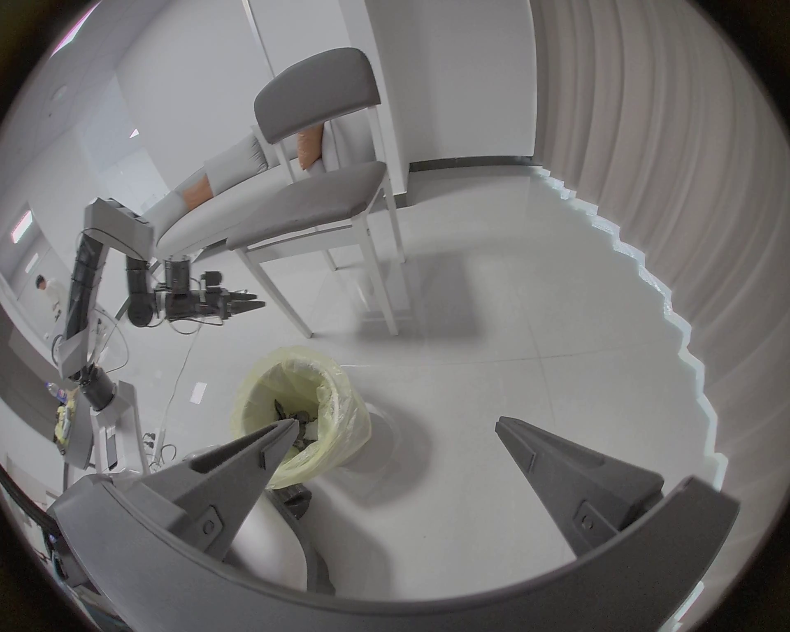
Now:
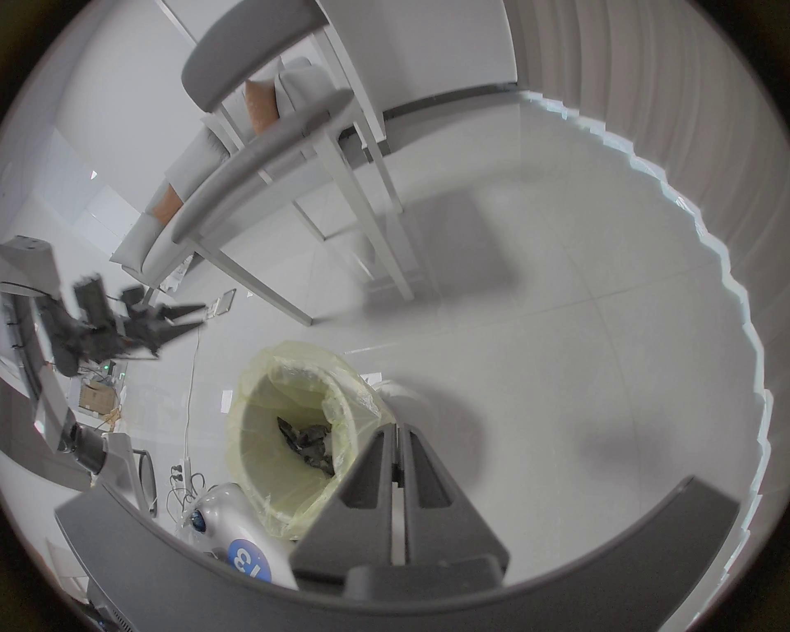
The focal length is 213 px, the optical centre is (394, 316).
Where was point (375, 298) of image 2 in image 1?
[367, 326]
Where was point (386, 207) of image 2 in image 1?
[392, 255]
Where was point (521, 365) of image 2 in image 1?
[470, 399]
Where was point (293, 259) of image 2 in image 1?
[306, 278]
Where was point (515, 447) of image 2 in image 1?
[454, 462]
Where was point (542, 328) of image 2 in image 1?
[492, 374]
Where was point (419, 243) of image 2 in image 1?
[412, 291]
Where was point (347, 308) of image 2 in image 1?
[342, 330]
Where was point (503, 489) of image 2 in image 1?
[439, 495]
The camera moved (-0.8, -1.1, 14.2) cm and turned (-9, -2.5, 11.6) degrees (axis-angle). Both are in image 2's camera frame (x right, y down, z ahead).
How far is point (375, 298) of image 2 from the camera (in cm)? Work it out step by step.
Same point in image 1: (367, 326)
Lens distortion: small
With the camera's turn undone = (367, 326) rotated by (9, 2.5, -11.6) degrees = (375, 297)
Disparity in y = 297 − 298 = -1 px, too small to triangulate
Estimated depth ≈ 59.5 cm
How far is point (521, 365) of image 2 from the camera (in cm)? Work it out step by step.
Same point in image 1: (470, 399)
Lens distortion: too large to triangulate
Estimated depth ≈ 39.4 cm
